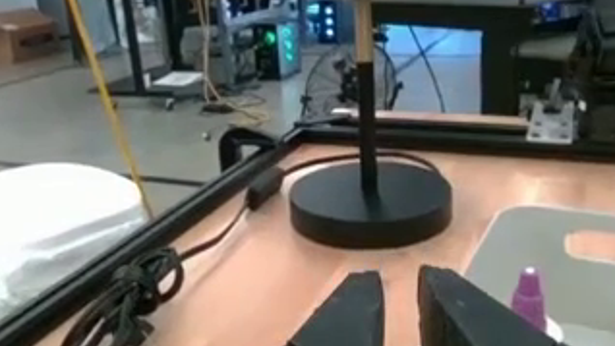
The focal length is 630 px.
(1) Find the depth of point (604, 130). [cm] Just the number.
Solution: 68.4
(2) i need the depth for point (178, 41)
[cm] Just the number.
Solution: 450.3
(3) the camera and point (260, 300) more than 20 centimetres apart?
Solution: Yep
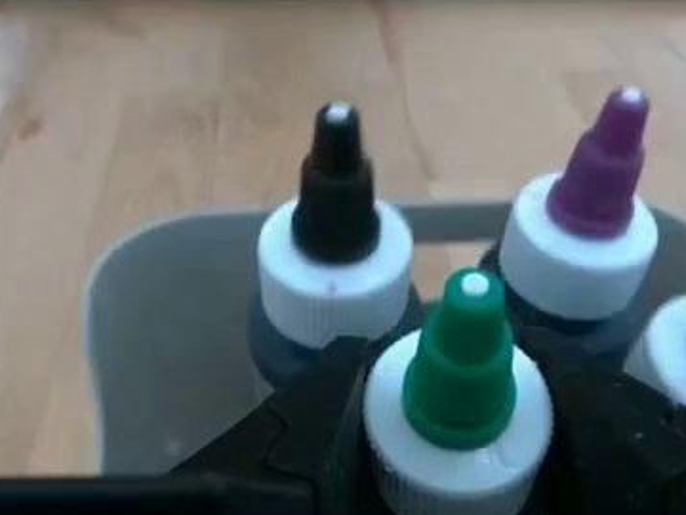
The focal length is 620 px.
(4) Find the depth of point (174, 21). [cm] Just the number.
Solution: 38.3
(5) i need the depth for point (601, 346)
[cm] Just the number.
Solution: 11.3
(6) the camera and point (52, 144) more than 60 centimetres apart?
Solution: Nope
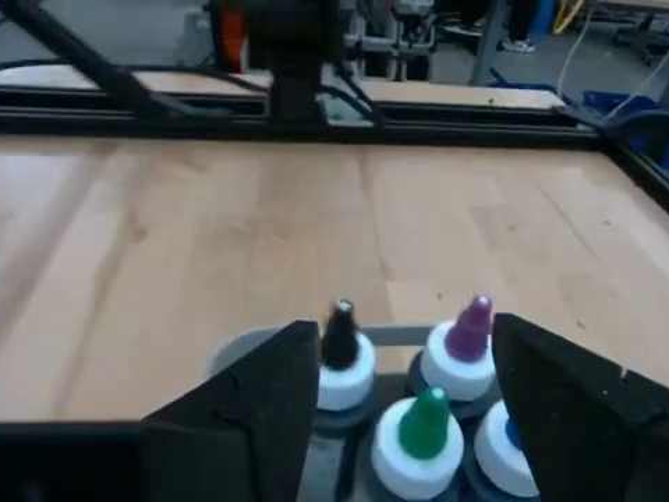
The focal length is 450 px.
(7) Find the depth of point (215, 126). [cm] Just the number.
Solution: 46.3
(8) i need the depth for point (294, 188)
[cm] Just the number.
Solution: 41.5
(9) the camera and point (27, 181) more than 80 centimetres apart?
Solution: Nope
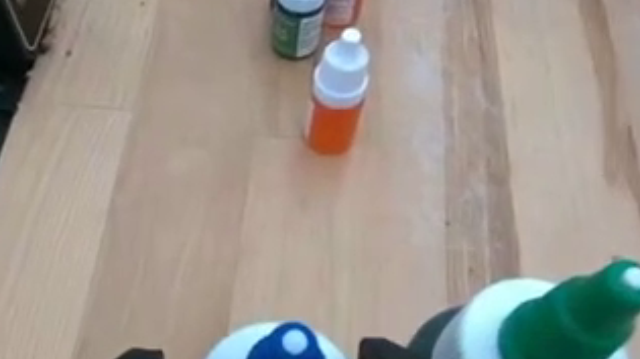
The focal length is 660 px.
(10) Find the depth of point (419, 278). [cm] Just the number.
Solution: 22.4
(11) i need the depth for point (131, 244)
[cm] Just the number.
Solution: 21.4
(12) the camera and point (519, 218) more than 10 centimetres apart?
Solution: Yep
